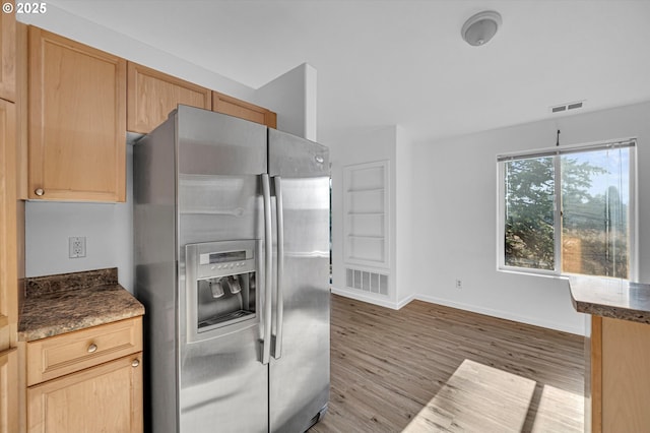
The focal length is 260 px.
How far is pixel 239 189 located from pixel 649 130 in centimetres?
422

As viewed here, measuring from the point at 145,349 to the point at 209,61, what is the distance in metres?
2.14

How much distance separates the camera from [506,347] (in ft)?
9.11

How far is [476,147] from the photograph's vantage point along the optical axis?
383 cm

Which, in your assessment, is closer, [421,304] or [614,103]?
[614,103]

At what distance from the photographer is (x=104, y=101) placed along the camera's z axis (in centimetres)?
145

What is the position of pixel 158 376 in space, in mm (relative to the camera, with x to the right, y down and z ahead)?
(-830, 800, 1300)

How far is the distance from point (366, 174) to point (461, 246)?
1846mm

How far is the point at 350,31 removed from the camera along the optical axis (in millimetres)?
1791

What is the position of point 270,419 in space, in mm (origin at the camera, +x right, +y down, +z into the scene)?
(-298, 1110, 1424)

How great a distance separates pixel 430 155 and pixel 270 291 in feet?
12.6

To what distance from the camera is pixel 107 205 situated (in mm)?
1731

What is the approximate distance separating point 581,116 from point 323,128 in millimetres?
3182

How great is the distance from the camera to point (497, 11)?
1.60m

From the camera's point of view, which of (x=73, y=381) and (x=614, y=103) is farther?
(x=614, y=103)

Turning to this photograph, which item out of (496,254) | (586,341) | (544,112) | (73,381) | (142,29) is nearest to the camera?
(73,381)

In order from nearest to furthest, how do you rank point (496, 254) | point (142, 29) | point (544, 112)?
point (142, 29) → point (544, 112) → point (496, 254)

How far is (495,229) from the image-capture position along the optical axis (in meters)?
3.66

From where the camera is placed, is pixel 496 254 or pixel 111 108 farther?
pixel 496 254

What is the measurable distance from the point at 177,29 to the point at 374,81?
1646 millimetres

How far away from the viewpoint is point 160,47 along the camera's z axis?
197 centimetres

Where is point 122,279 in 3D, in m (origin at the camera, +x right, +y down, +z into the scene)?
(-1.39, 0.43, 1.78)

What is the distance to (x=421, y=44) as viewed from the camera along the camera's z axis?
1.92 m
